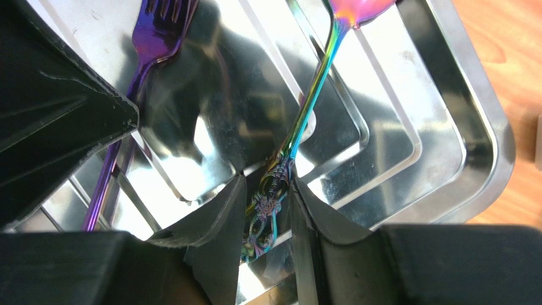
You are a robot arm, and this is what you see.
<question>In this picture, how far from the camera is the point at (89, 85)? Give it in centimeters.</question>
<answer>10.1 centimeters</answer>
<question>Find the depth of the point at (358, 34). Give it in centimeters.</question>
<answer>14.4 centimeters</answer>
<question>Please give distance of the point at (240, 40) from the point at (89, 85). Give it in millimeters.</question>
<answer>74 millimeters</answer>
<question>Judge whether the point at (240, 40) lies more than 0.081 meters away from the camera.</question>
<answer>yes</answer>
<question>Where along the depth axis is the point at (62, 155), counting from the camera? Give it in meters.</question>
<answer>0.100 meters</answer>
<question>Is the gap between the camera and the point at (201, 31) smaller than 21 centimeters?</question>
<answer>yes</answer>
